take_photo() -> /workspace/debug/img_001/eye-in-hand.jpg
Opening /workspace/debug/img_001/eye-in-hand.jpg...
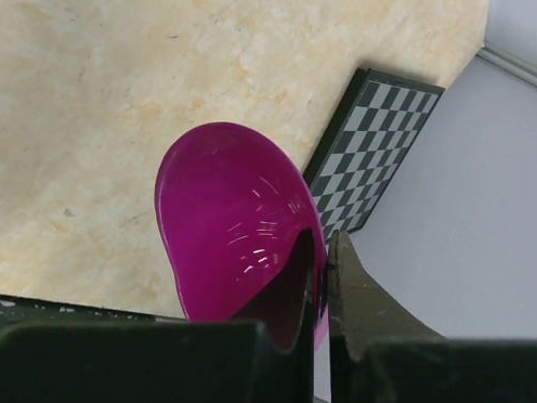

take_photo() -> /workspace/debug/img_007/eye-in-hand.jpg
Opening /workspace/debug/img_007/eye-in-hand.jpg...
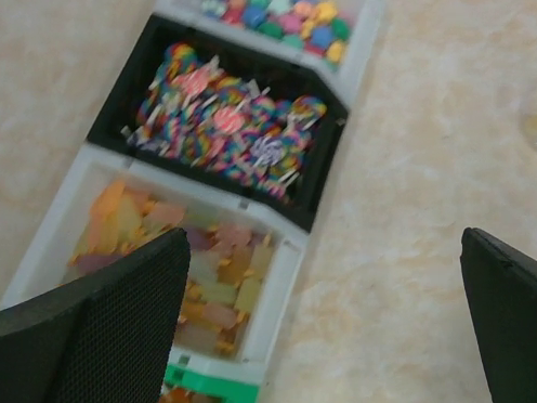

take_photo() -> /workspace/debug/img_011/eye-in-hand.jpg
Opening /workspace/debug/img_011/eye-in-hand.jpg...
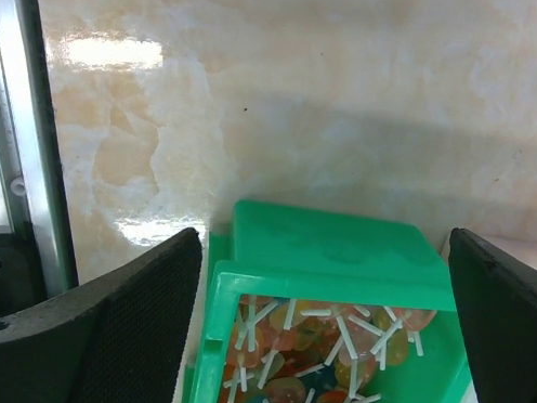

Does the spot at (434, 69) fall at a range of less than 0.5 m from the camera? Yes
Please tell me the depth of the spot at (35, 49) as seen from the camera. 0.208 m
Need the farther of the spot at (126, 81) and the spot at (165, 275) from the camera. The spot at (126, 81)
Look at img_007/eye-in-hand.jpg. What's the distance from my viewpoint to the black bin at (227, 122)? 0.399 m
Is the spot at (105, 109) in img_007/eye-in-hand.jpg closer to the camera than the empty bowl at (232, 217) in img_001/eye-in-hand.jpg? No
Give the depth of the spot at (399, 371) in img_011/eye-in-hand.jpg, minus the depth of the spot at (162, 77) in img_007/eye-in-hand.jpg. -0.145 m
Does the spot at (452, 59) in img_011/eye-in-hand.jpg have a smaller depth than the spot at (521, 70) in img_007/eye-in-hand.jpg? Yes
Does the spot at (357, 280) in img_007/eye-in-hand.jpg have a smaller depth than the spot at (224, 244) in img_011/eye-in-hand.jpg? No
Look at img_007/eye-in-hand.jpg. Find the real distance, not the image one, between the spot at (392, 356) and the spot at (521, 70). 0.326 m
